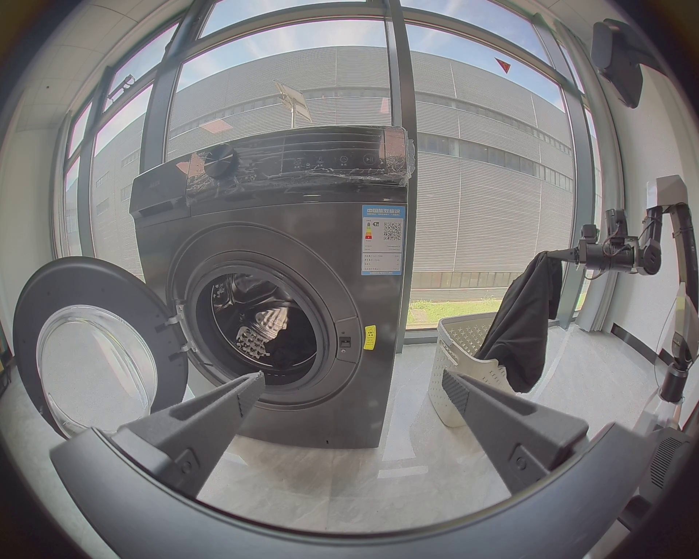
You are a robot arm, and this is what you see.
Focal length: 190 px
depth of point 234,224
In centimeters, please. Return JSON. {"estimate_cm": 28.2}
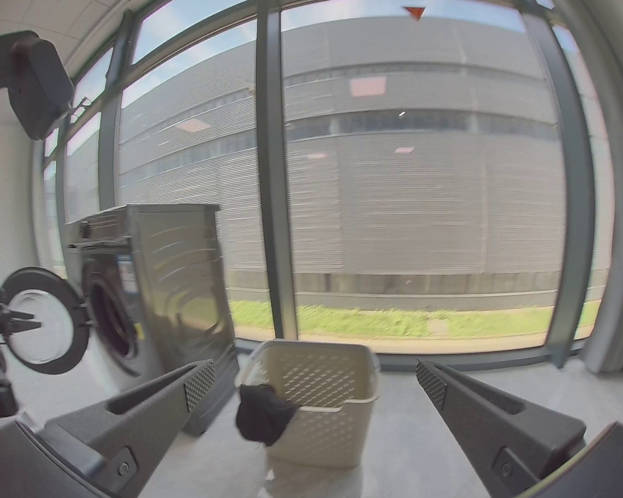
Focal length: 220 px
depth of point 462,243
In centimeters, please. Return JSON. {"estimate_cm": 82.1}
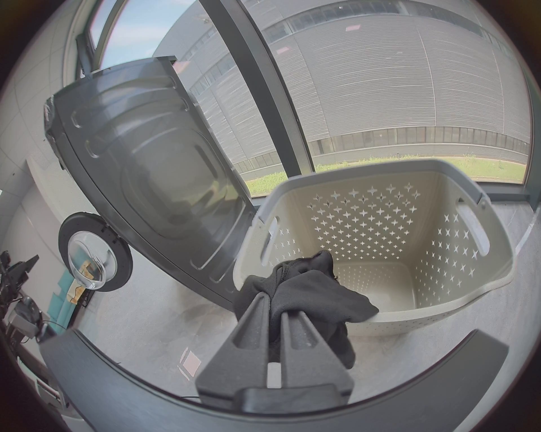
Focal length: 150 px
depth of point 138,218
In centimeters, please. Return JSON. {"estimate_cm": 25.1}
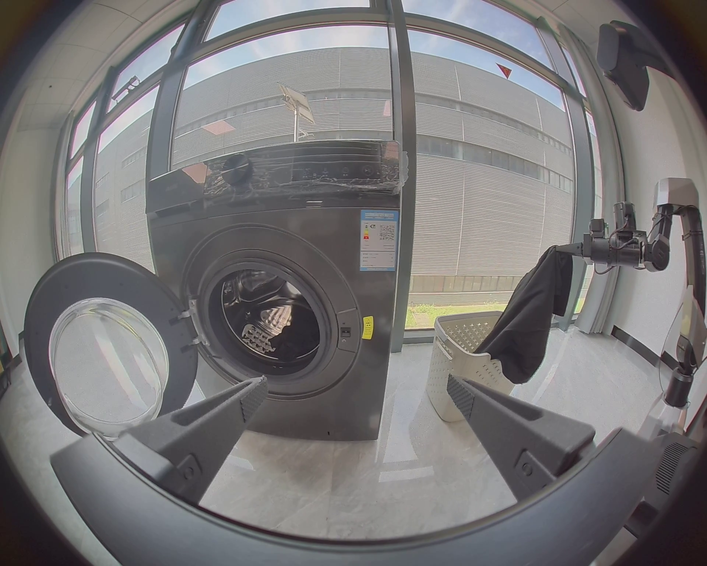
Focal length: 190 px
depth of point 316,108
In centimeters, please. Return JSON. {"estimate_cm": 75.5}
